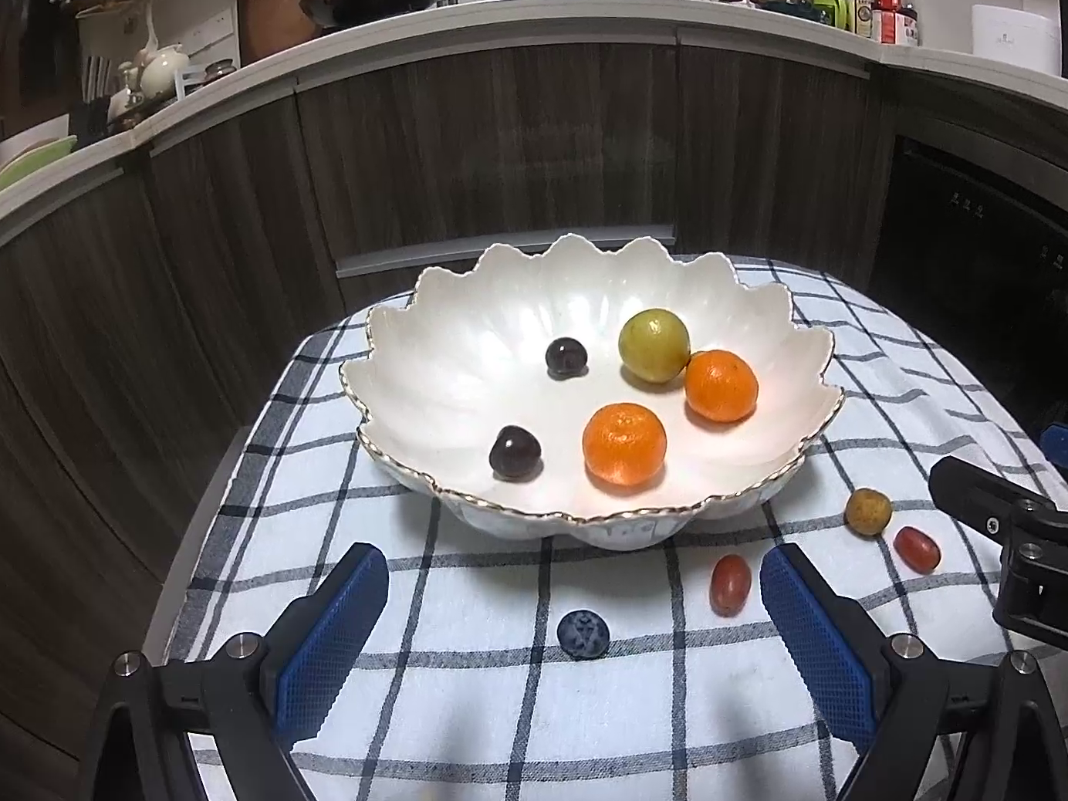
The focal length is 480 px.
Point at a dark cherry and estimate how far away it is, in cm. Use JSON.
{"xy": [515, 452], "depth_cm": 25.0}
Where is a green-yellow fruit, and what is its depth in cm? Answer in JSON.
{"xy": [654, 346], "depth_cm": 29.6}
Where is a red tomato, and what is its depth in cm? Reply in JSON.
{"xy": [729, 584], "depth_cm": 19.5}
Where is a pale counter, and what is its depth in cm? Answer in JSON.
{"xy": [501, 18], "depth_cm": 48.4}
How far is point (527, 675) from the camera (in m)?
0.18
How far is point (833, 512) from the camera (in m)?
0.24
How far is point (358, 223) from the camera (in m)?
0.69
